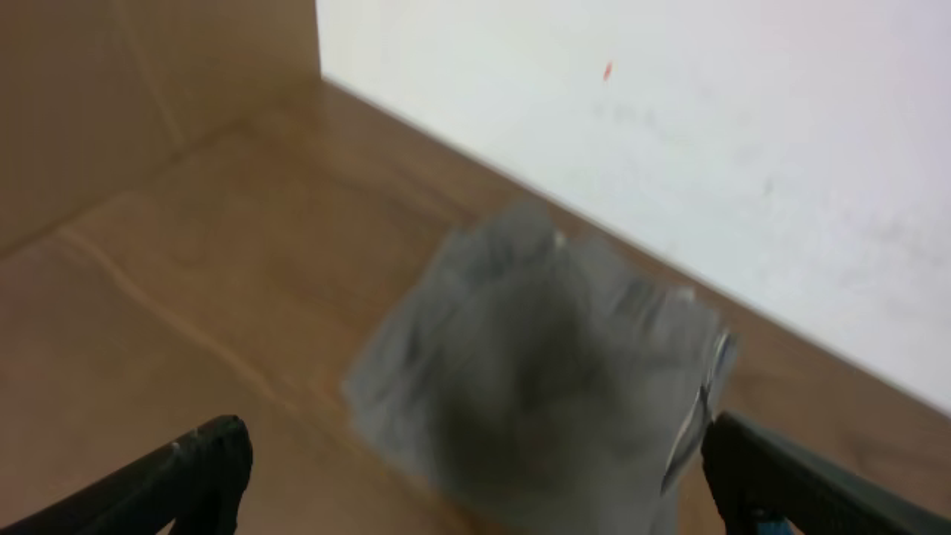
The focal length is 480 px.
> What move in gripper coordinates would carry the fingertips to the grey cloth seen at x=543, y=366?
Shift 0.051 m right, 0.167 m down and 0.241 m forward.
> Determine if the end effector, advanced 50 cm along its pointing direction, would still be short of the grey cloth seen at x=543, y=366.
no
